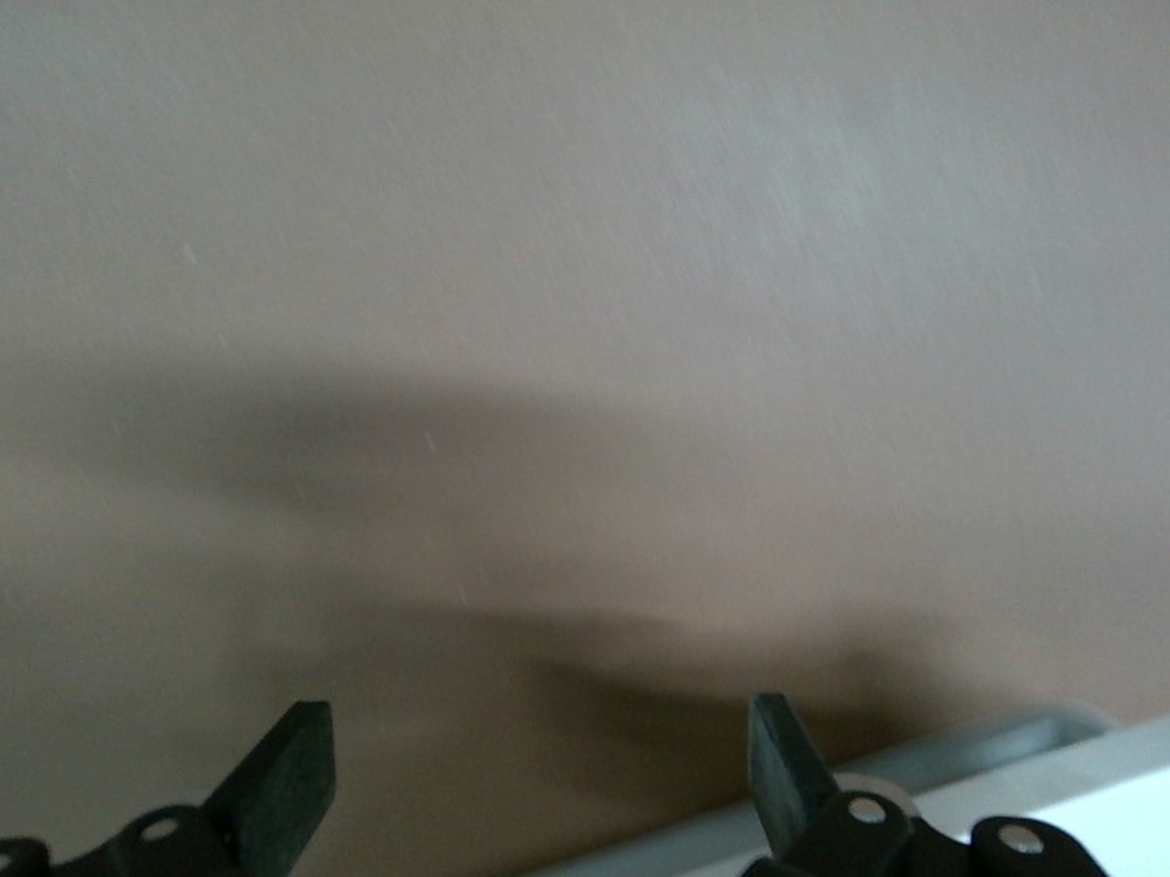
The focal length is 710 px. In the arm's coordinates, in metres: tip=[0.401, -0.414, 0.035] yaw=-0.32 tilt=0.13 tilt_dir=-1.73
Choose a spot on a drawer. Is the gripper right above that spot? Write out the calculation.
Drawer: at (1024, 777)
Spot straight below the gripper: (552, 623)
Gap right in the picture ≈ 0.127 m
Gap up in the picture ≈ -0.035 m
Picture right, in the arm's axes = (cos(yaw), sin(yaw)) = (cos(-0.32), sin(-0.32)) = (0.949, -0.315)
Picture up, in the arm's axes = (-sin(yaw), cos(yaw)) = (0.315, 0.949)
Move = gap right · picture right + gap up · picture up = 0.127 · (0.949, -0.315) + (-0.035) · (0.315, 0.949) = (0.109, -0.073) m
Goal = tip + move = (0.401, -0.414) + (0.109, -0.073) = (0.510, -0.487) m
Distance to move = √(0.109² + (-0.073)²) = 0.131 m
Lined up (within 0.02 m)? 0.131 ≥ 0.02, so no
